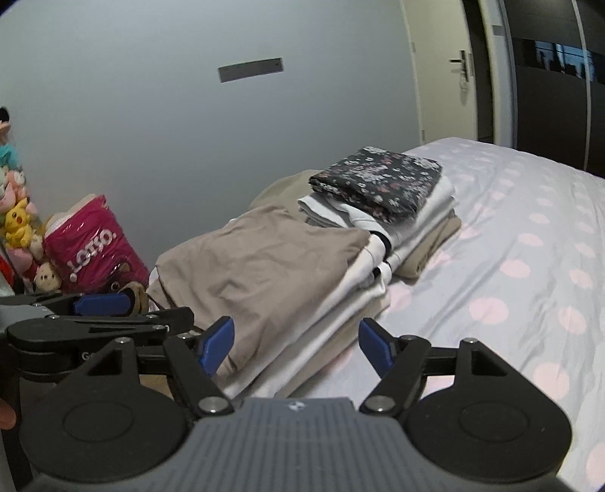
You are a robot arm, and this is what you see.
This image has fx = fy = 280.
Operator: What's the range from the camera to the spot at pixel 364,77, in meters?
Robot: 1.91 metres
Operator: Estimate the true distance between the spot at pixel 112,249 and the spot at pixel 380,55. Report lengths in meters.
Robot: 2.41 metres
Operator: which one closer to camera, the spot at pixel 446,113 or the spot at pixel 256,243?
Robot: The spot at pixel 256,243
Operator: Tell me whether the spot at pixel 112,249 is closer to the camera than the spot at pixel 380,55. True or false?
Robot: True
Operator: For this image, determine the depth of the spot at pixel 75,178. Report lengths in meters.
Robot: 1.12 metres
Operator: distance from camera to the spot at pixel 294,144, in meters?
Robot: 1.84 metres
